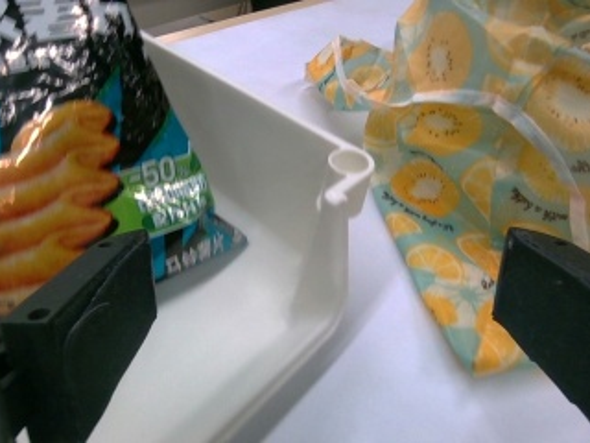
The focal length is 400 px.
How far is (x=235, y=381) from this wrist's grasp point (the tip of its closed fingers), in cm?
10.4

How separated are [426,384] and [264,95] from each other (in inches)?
10.80

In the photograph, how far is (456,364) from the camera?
0.201 meters

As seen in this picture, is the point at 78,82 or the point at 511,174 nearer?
the point at 78,82

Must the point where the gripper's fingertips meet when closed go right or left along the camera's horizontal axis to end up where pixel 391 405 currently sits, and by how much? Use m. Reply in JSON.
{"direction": "right", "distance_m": 0.038}

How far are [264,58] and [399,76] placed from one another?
0.205 m

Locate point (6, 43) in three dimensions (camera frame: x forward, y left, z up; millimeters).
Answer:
(154, 114, 70)

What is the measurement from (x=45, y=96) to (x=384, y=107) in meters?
0.183

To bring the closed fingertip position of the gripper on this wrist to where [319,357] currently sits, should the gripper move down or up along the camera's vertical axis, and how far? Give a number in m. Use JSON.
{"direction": "down", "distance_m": 0.059}

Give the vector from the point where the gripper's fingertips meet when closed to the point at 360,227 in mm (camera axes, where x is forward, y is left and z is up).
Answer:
(146, -35, 3)

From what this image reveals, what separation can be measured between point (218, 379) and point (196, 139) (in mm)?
145

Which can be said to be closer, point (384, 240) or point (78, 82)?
point (78, 82)

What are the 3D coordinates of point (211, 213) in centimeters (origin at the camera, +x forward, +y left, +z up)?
(21.6, 4.5, 0.5)

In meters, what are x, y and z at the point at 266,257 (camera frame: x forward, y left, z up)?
(0.236, 0.017, -0.021)

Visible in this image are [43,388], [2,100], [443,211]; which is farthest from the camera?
[443,211]

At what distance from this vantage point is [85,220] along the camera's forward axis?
0.170 meters

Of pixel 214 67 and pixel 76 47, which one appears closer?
pixel 76 47

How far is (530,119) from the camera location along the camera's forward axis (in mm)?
192

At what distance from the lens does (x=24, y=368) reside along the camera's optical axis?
0.061 metres

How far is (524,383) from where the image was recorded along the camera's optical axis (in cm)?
19.8

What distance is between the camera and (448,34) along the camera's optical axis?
0.220 metres

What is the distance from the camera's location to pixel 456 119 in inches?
8.86

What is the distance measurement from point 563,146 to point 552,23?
5.7cm

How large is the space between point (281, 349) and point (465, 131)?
15.4 cm

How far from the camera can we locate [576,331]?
0.244 feet

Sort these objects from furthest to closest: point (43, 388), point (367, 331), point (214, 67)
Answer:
point (214, 67) > point (367, 331) > point (43, 388)

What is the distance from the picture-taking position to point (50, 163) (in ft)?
0.532
